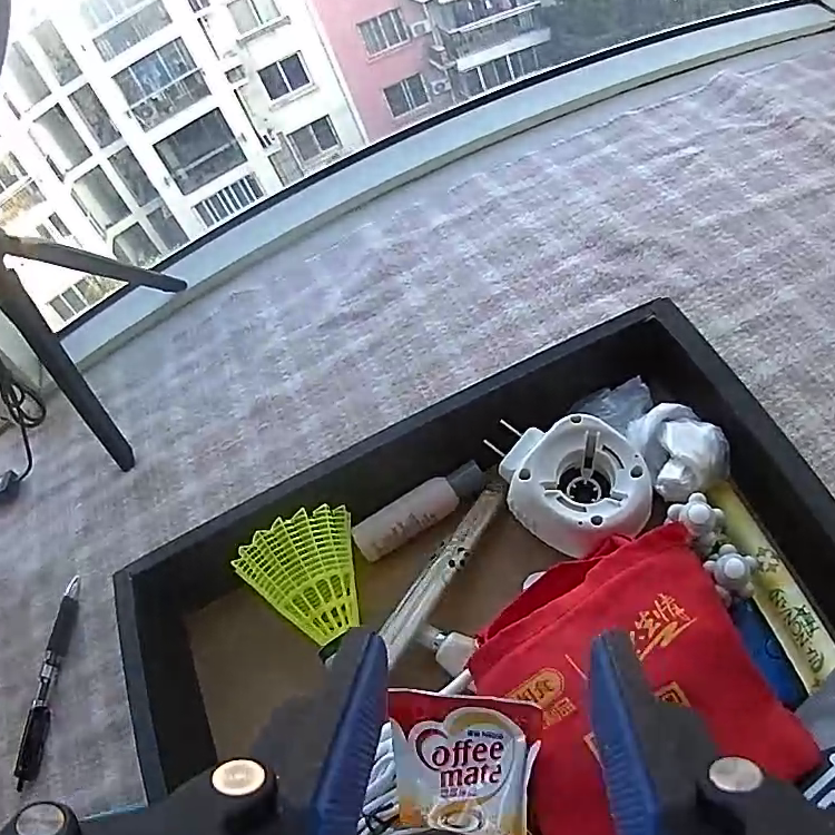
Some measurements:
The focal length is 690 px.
[request] From the camera's view, which side of the red pouch at (647, 589) faces away from the yellow shuttlecock at (301, 563), right or left, so a sideways reach there won't hit the yellow shuttlecock at (301, 563)?
[reply] right
[request] Would a right-to-left scan of this photo reach the red pouch at (647, 589) before the yellow shuttlecock at (301, 563)?
[reply] yes
